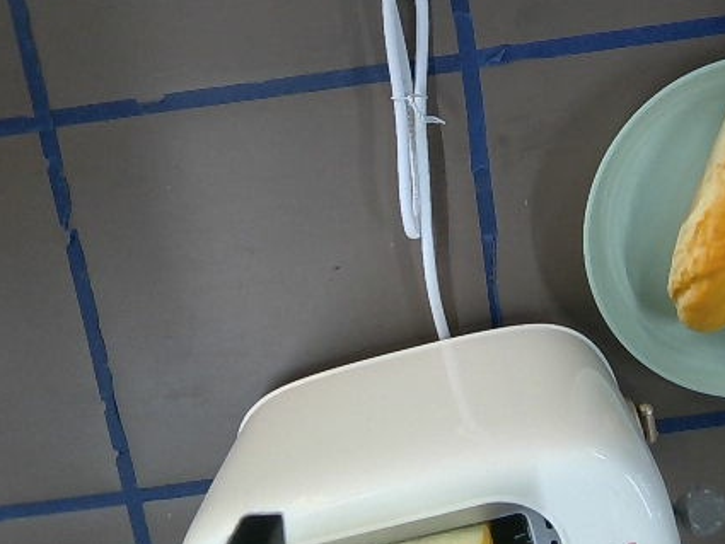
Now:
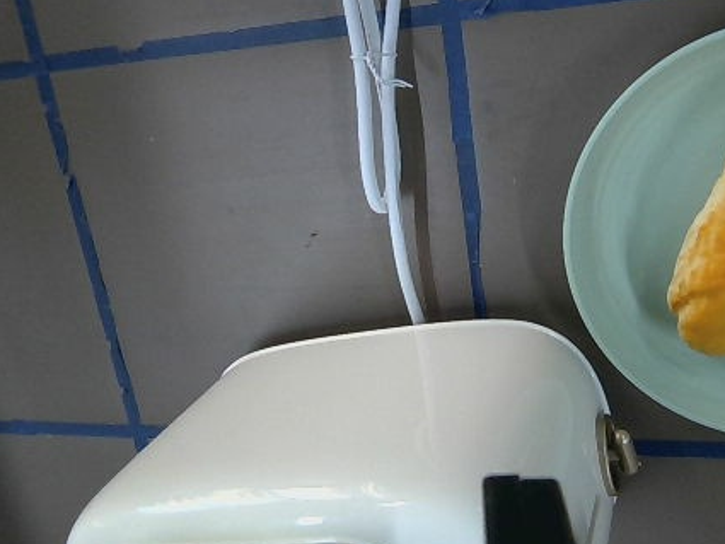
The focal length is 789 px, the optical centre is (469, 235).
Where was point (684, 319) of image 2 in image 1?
[686, 302]
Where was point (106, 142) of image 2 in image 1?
[116, 194]
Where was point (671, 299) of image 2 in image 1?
[672, 287]
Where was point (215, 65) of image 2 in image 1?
[242, 114]
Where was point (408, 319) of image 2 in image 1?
[435, 336]
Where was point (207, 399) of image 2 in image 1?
[257, 431]
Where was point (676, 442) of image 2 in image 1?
[670, 419]
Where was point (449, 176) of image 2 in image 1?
[468, 203]
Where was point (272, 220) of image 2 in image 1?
[295, 258]
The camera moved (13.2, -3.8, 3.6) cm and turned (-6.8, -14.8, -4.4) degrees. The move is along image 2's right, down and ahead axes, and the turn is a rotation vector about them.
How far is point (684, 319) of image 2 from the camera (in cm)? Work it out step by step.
Same point in image 1: (686, 302)
Lens distortion: small
Corrected for the turn = (686, 302) rotated by (6.8, 14.8, 4.4) degrees = (923, 237)
Shift in x = 923 − 684 = 239 px
Pixels from centre = 923 − 469 = 454 px
Depth = (focal length × move right − pixels from centre × move ahead) / shift = (789 × 13.2 − 454 × 3.6) / 239 = (10414.8 − 1634.4) / 239 = 8780.4 / 239 = 36.7 cm
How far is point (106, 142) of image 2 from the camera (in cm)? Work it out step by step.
Same point in image 1: (116, 194)
Lens distortion: small
Corrected for the turn = (116, 194) rotated by (6.8, 14.8, 4.4) degrees = (344, 87)
Shift in x = 344 − 106 = 238 px
Pixels from centre = 344 − 469 = -125 px
Depth = (focal length × move right − pixels from centre × move ahead) / shift = (789 × 13.2 − (-125) × 3.6) / 238 = (10414.8 − (-450)) / 238 = 10864.8 / 238 = 45.7 cm
